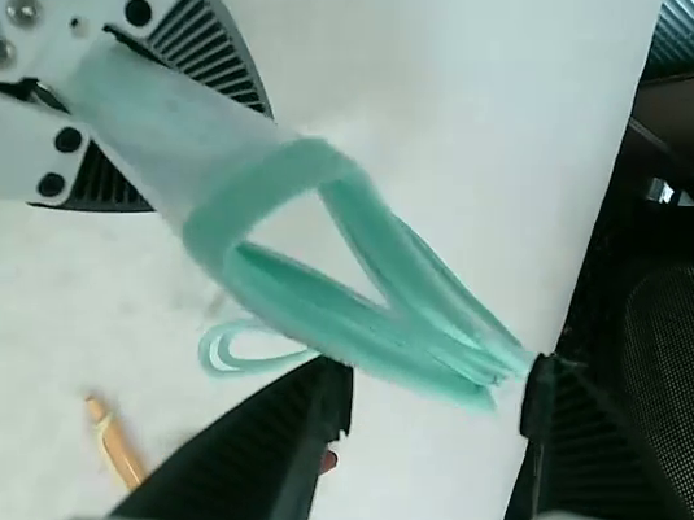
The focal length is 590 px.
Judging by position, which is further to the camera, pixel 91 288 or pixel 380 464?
pixel 380 464

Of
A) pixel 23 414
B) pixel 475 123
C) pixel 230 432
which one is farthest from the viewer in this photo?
pixel 475 123

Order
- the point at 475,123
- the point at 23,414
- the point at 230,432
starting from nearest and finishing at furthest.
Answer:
the point at 230,432 < the point at 23,414 < the point at 475,123

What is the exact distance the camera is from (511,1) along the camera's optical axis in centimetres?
41.4

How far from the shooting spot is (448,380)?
0.443 ft

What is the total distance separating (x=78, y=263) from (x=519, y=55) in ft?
1.07

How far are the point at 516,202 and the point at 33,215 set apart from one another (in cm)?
33.3

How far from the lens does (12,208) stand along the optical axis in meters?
0.26

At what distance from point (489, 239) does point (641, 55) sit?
0.768 ft

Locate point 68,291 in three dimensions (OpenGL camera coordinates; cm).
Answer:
(-13.2, -1.5, -28.5)

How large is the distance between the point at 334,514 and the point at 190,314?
0.19 meters

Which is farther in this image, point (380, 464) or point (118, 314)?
point (380, 464)

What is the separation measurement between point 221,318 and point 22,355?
0.10 m

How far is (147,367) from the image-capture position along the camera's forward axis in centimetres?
31.6

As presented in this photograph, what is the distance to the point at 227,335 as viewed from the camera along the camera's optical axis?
0.34 m

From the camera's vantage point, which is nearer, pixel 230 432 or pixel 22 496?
pixel 230 432

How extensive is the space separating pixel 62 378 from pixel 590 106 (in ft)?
1.43

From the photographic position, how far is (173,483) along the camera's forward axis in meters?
0.09

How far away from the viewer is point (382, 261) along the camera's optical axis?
0.429 feet

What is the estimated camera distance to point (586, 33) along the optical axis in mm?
464

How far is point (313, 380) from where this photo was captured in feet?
0.39

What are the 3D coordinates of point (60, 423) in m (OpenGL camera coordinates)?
(-0.142, -0.081, -0.297)

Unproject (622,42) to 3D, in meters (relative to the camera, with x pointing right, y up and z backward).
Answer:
(0.233, 0.185, -0.495)
